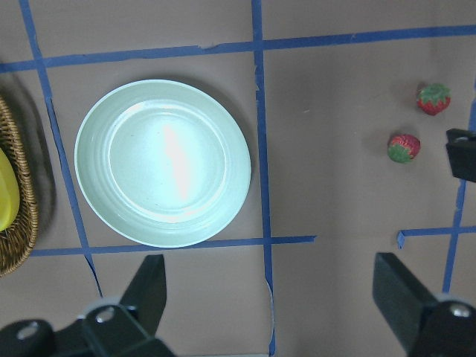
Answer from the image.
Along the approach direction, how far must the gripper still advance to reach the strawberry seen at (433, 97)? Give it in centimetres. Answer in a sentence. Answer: The along-axis distance from the fingertips to the strawberry seen at (433, 97) works out to 22.2 centimetres.
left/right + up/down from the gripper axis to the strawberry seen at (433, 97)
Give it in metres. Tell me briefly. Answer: You'd move 0.179 metres to the right and 0.078 metres up.
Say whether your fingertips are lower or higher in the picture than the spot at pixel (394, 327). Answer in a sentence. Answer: The fingertips are higher in the picture.
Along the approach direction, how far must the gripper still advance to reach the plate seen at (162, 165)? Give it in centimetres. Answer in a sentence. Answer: For the fingertips to be even with the plate seen at (162, 165), the arm must advance 25.1 centimetres.
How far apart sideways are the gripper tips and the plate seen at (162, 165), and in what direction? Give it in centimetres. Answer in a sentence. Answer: With respect to the gripper tips, the lateral displacement of the plate seen at (162, 165) is 11.2 centimetres to the left.
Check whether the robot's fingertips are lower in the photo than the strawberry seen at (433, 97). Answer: Yes.
